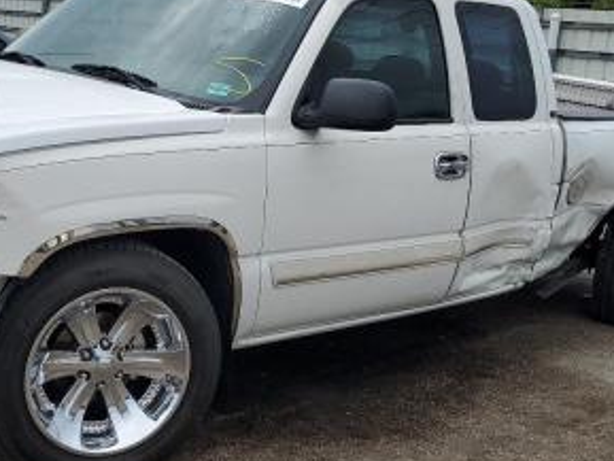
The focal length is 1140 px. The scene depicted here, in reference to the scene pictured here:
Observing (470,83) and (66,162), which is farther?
(470,83)

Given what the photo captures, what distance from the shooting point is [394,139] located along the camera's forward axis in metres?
4.62

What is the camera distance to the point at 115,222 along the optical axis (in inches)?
144

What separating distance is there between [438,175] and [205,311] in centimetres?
135

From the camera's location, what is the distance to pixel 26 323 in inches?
139

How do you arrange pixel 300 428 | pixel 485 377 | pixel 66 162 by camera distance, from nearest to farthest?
pixel 66 162, pixel 300 428, pixel 485 377

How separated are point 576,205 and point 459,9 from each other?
1293mm

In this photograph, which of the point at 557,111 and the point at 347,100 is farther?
the point at 557,111

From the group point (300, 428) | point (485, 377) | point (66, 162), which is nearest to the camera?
point (66, 162)

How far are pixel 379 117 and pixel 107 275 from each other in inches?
45.2

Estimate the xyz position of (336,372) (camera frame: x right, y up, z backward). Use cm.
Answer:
(13, -67, -546)

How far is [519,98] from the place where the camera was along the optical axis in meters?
5.40

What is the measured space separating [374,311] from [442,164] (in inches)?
26.4

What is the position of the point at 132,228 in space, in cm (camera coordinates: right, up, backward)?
(-57, 1, -373)

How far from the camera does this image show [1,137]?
133 inches

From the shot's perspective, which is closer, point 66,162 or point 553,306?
point 66,162

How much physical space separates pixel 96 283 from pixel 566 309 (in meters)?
4.17

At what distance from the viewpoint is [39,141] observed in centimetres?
346

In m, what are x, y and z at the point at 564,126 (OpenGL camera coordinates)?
(1.21, 0.50, -5.65)

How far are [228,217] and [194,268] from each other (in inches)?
11.2

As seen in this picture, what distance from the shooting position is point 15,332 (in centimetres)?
351

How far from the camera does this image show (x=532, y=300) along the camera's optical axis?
729 cm

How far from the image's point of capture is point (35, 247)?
3.47m
